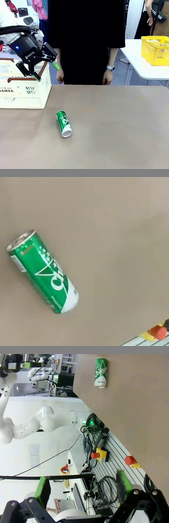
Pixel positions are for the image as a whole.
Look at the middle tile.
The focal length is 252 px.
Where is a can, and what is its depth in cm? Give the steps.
Pixel: (43, 272)
Opposite edges: (31, 283), (57, 264)
Span in pixels = √((57 - 31)² + (283 - 264)²) = 32 px
True span ≈ 4.8 cm
Distance from the camera = focal length · true span / span in pixels = 252 · 4.8 / 32 = 37.8 cm
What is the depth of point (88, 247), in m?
0.437
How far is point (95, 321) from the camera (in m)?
0.486
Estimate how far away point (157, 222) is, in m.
0.511
